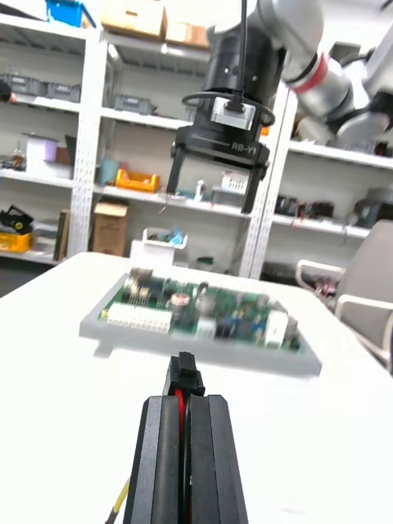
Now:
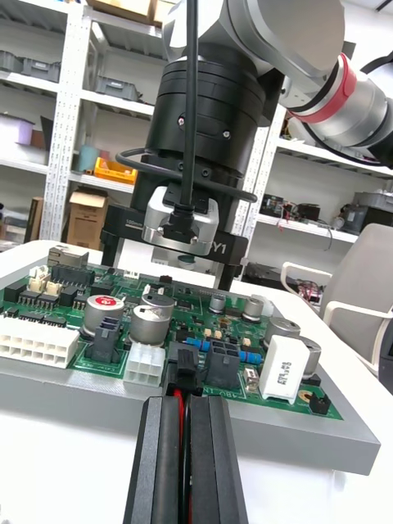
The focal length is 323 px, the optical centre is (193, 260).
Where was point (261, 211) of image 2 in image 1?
[276, 211]
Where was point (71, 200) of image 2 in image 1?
[96, 210]
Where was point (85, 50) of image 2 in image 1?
[103, 71]
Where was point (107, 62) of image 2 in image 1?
[122, 78]
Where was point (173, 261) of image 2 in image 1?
[192, 263]
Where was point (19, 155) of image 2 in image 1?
[46, 172]
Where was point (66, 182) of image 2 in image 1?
[91, 194]
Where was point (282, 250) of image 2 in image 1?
[298, 248]
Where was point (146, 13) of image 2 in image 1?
[158, 33]
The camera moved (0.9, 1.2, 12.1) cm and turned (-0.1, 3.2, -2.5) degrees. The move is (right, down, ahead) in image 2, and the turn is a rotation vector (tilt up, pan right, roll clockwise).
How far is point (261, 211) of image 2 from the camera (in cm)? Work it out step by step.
In image 1: (276, 211)
Lens distortion: small
Without the rotation = (276, 211) rotated by (0.1, -3.2, 2.5) degrees = (259, 214)
Shift in y = 214 - 211 = 3 px, too small to triangulate
Depth by eye ≈ 231.9 cm
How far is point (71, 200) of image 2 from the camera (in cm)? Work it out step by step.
In image 1: (96, 210)
Lens distortion: small
Without the rotation = (96, 210) rotated by (0.1, -3.2, 2.5) degrees = (78, 204)
Shift in x = 78 - 71 = 7 px, too small to triangulate
Depth by eye ≈ 230.6 cm
